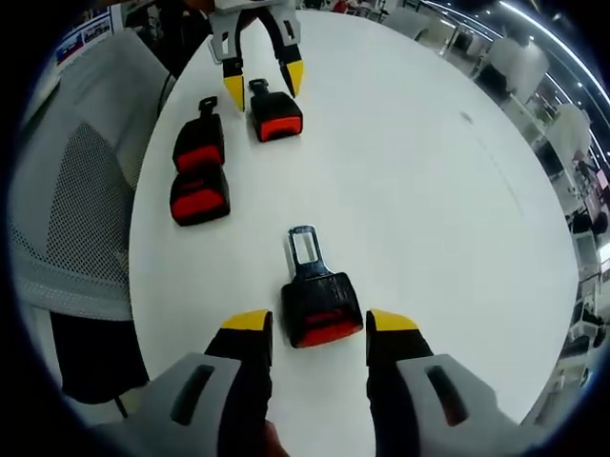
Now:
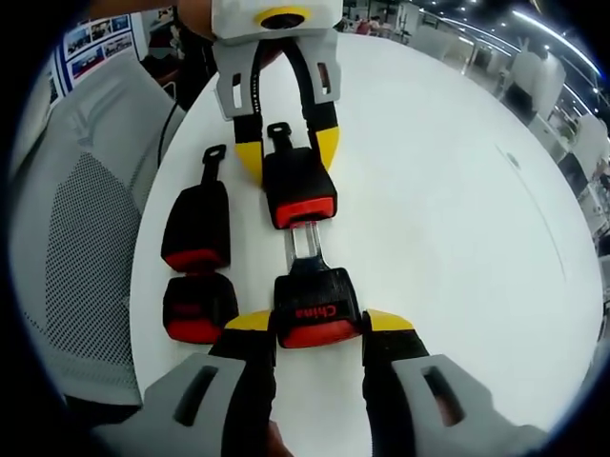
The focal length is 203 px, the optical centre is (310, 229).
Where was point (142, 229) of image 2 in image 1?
[146, 160]
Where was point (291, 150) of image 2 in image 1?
[268, 94]
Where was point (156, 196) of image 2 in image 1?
[158, 136]
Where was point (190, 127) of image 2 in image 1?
[182, 88]
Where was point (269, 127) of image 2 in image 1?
[250, 81]
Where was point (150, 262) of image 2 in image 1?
[154, 179]
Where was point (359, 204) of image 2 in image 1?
[321, 127]
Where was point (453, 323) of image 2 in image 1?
[404, 210]
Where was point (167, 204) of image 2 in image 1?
[169, 139]
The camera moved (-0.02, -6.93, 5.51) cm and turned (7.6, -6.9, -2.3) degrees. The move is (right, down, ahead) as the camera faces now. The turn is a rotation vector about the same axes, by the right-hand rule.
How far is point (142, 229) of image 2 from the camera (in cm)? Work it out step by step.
Match in image 1: (146, 160)
Lens distortion: too large to triangulate
Depth by eye ≈ 16.2 cm
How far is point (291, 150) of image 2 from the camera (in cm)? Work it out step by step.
Match in image 1: (268, 94)
Lens distortion: too large to triangulate
Depth by eye ≈ 17.3 cm
